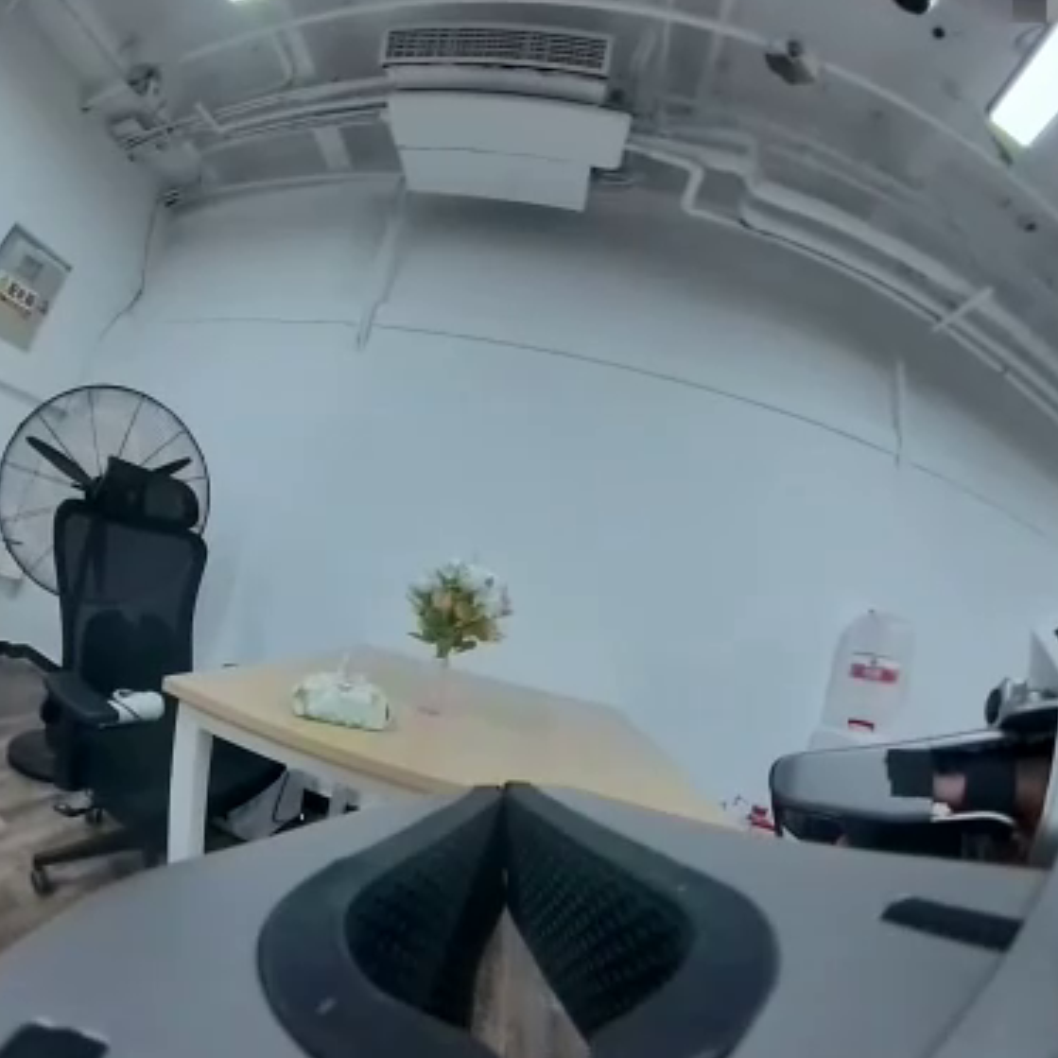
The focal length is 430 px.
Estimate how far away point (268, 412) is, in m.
1.736
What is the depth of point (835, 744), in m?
1.389
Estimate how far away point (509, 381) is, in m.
1.689
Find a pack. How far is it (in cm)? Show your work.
Pixel: (344, 699)
Edge pixels: (293, 689), (390, 707)
Size in the image = sqrt((390 - 293)^2 + (707 - 689)^2) = 99 px
Actual size: about 16.7 cm
Depth = focal length * actual size / size in the image = 430 * 16.7 / 99 = 72.5 cm
